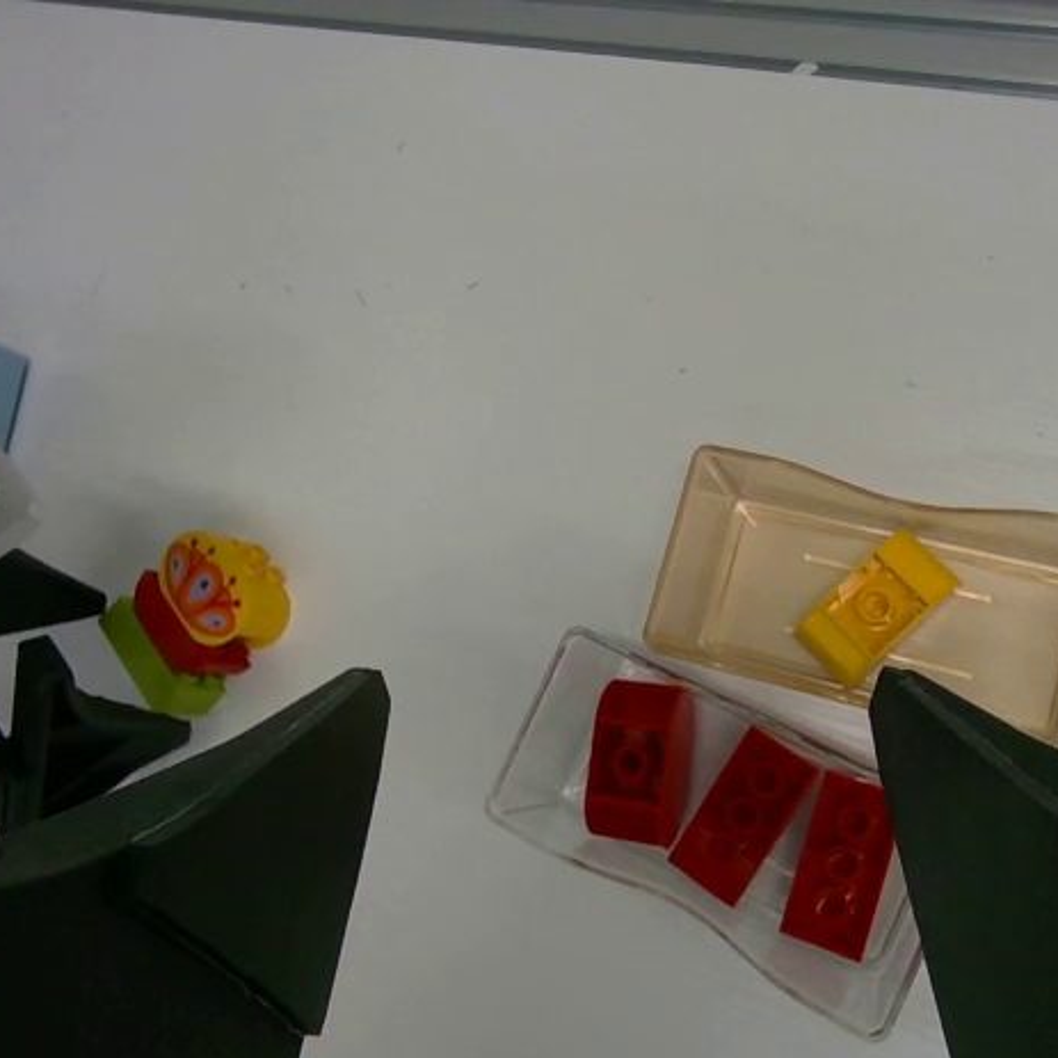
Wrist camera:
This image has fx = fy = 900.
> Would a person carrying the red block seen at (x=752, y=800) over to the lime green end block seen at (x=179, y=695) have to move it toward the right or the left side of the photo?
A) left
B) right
A) left
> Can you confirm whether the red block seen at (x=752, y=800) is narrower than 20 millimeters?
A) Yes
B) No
B) No
